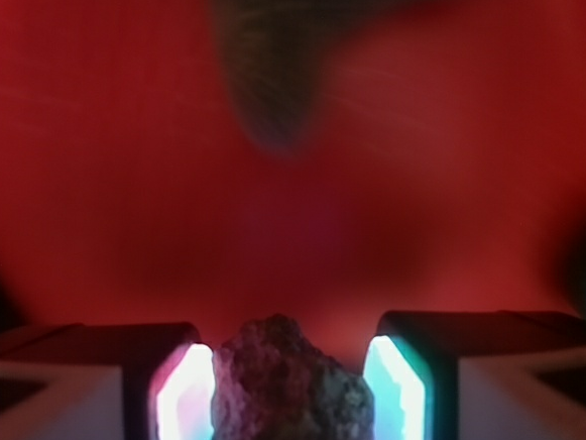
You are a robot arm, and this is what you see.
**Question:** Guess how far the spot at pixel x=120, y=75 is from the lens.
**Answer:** 8.8 cm

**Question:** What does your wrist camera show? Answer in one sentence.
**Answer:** A rough, dark, speckled lump sits between two brightly lit gripper fingers, with a blurry red surface behind it.

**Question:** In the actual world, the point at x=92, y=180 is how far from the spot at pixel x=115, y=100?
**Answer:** 2.5 cm

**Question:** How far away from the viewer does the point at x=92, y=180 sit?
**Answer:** 9.6 cm

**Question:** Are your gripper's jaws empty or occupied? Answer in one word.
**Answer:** Occupied

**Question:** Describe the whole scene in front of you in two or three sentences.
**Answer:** Most of the view is a blurry, deep red surface, with a dark, tapered shape hanging in from the top and dark patches at the sides. At the bottom, two dark gripper fingers with glowing white, pink and teal inner edges are on either side of a rough, dark, rock-like lump.

